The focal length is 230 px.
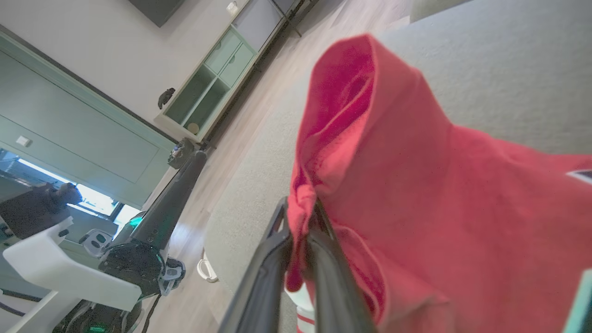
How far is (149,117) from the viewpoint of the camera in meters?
2.037

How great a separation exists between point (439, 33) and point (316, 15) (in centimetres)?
227.5

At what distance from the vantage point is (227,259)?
0.355 m

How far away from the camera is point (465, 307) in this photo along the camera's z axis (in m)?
0.113

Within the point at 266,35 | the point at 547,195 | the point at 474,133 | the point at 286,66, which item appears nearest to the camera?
the point at 547,195

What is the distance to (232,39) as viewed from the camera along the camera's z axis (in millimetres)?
2023

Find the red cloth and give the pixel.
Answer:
[416, 185]

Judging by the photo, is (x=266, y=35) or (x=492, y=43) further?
(x=266, y=35)

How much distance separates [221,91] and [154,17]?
0.746 m

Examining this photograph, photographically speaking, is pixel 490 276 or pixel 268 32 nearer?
pixel 490 276

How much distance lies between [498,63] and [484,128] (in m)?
0.069

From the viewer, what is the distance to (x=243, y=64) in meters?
2.134

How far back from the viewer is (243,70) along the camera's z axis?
216.1 cm

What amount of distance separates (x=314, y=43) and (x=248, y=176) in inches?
66.71

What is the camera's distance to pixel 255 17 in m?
2.091

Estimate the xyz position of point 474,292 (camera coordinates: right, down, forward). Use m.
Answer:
(0.093, 0.056, 0.115)

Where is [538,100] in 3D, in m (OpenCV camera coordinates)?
(0.164, -0.057, 0.146)

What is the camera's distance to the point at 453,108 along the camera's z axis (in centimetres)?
19.0
